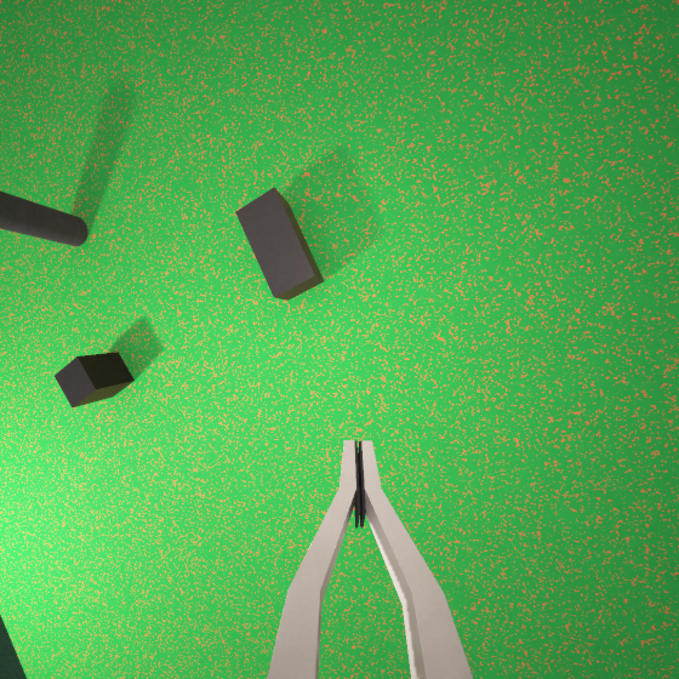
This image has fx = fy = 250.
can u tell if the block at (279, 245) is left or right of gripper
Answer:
left
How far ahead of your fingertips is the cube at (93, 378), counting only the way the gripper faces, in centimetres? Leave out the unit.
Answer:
9.6
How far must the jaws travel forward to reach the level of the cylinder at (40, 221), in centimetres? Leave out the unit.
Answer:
17.2
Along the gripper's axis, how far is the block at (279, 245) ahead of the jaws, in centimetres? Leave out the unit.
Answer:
12.9
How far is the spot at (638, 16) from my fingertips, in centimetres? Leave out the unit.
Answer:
32.9
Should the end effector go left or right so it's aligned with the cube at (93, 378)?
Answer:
left
